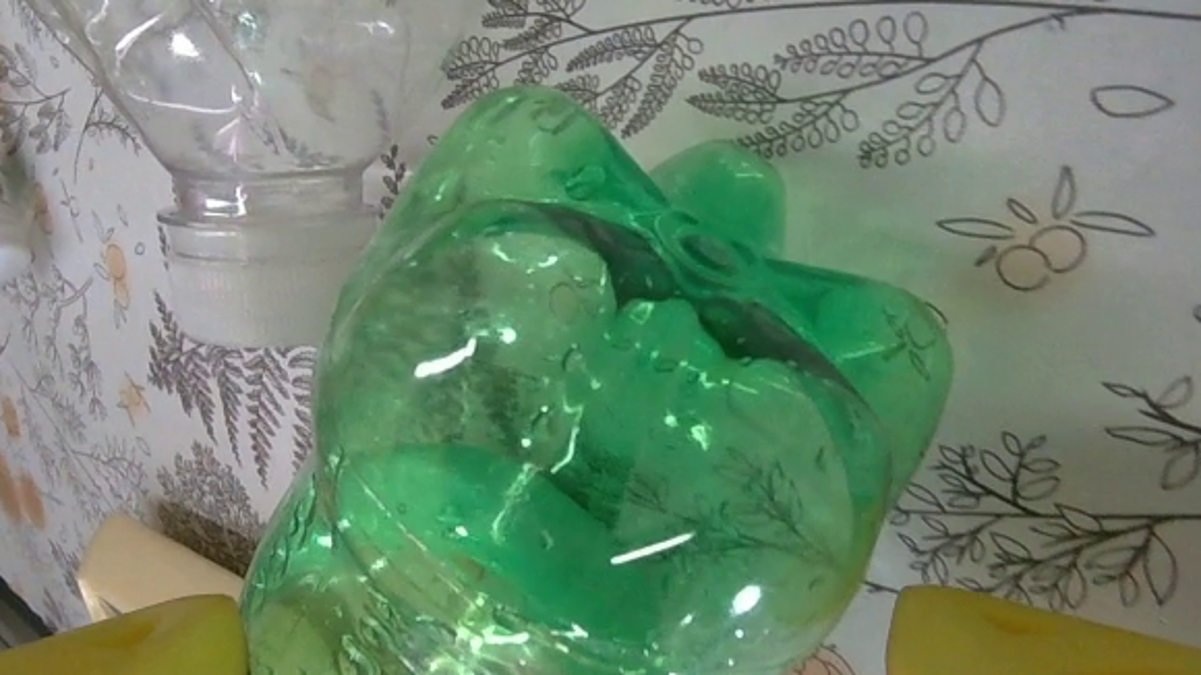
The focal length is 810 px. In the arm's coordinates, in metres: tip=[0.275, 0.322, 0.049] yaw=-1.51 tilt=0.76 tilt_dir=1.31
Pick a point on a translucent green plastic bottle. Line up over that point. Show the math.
Translucent green plastic bottle: pixel (622, 439)
Where the gripper would land: (571, 634)
Offset right in the image: about 0.015 m
Offset up in the image: about 0.030 m
Image right, in the arm's axes = (cos(yaw), sin(yaw)) = (cos(-1.51), sin(-1.51)) = (0.061, -0.998)
Image up, in the arm's axes = (-sin(yaw), cos(yaw)) = (0.998, 0.061)
Move = offset right * image right + offset up * image up = 0.015 * (0.061, -0.998) + 0.030 * (0.998, 0.061) = (0.031, -0.013) m
Target = tip + move = (0.275, 0.322) + (0.031, -0.013) = (0.306, 0.309) m
Length of the move = sqrt(0.031^2 + (-0.013)^2) = 0.034 m
Already lined up (within 0.02 m)? 0.034 >= 0.02, so no
